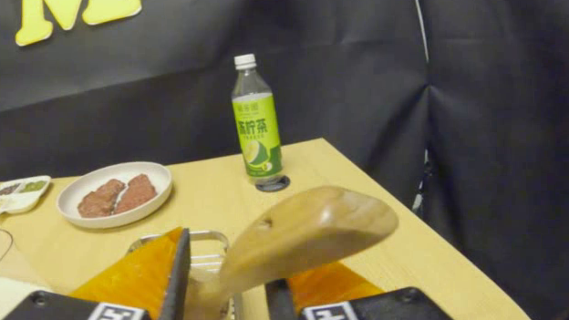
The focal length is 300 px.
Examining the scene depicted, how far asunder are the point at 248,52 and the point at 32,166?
2.189 ft

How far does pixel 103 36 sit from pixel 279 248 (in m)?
0.696

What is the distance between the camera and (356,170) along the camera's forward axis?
47.5 cm

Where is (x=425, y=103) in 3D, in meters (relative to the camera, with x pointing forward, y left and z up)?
(0.796, -0.434, 0.170)

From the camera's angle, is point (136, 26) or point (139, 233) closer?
point (139, 233)

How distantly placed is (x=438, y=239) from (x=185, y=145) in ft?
1.928

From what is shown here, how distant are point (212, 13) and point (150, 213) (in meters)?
0.509

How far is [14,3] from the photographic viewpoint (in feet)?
1.266

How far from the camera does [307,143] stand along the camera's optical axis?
61.8 centimetres

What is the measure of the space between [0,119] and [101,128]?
1.036 feet

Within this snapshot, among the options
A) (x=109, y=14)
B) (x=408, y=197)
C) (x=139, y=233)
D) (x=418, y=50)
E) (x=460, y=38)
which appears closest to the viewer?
(x=139, y=233)

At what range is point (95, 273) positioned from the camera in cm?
26.2

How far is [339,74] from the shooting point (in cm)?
71.0

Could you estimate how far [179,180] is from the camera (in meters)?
0.499

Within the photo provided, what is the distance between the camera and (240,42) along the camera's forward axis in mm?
619

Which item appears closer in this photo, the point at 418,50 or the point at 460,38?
the point at 460,38

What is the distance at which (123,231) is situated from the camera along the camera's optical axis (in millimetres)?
350

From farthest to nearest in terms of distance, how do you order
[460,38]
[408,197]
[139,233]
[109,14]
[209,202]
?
[408,197], [460,38], [109,14], [209,202], [139,233]

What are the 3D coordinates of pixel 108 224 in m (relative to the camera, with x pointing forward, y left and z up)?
(0.345, 0.237, -0.113)

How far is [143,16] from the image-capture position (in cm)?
53.5

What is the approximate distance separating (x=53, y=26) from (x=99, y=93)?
245mm

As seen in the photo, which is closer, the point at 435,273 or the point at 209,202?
the point at 435,273

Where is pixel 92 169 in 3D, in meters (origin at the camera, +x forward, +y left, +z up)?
(0.621, 0.475, -0.043)
